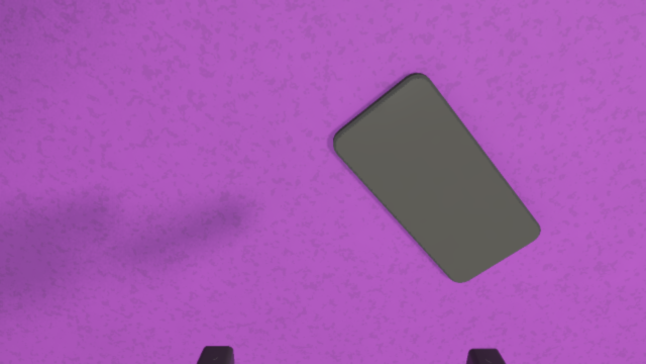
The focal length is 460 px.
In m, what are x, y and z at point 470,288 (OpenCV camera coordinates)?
(0.110, 0.079, 0.341)

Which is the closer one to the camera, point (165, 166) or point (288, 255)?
point (165, 166)

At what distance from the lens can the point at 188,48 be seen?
26.4cm

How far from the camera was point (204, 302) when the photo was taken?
34.7cm

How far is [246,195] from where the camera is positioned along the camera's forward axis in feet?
1.006

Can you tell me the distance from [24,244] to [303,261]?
19.9 cm

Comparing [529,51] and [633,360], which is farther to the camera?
[633,360]

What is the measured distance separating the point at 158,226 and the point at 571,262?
0.295m

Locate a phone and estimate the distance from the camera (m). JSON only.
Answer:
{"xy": [436, 179], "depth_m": 0.292}

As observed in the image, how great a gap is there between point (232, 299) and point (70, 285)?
0.120 m

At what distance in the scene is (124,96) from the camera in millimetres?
277

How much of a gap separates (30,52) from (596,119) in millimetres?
341

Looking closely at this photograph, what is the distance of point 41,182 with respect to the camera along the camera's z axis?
0.303m

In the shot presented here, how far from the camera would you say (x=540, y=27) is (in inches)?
10.18

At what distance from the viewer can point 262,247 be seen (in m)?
0.325

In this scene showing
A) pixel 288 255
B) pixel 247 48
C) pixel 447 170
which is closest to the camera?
pixel 247 48

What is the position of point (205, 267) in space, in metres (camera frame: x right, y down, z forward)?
(-0.086, 0.062, 0.333)

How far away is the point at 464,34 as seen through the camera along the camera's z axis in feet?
0.854
